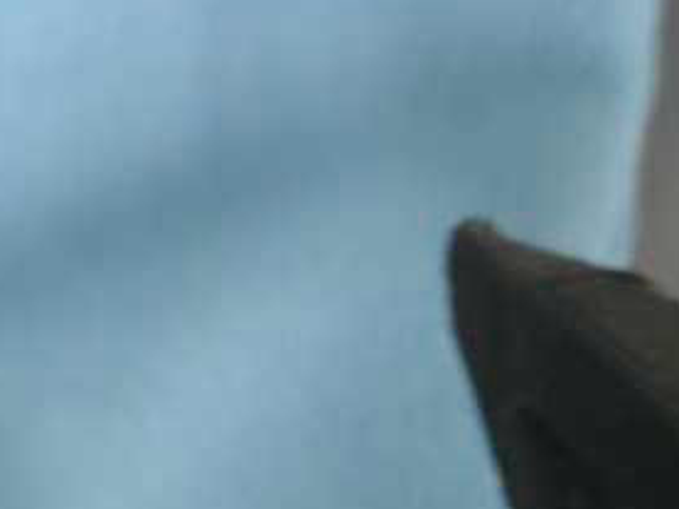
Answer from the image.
> Please tell me the depth of the towel at (175, 92) as seen from the camera. No need to be exact.
0.22m
> If you stretched a string from the towel at (175, 92) straight to the spot at pixel (522, 38), how long would it be? No need to be exact.
0.05m
> What is the depth value of the spot at pixel (60, 124)? No need to be exact.
0.22m
